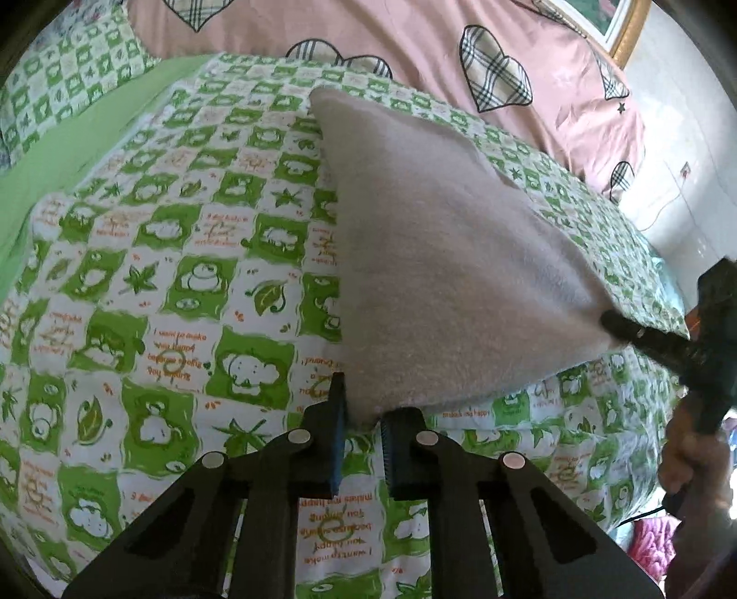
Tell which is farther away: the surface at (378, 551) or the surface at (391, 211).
the surface at (391, 211)

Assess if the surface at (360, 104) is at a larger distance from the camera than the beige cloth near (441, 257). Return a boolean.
true

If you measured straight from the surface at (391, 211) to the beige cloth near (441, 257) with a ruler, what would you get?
about 3.5 centimetres

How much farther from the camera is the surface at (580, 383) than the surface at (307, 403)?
about 5.7 centimetres

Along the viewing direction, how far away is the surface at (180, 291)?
about 13.6 centimetres

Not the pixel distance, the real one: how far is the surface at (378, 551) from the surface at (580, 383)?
about 20.7 centimetres

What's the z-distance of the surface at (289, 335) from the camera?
about 14.5 centimetres

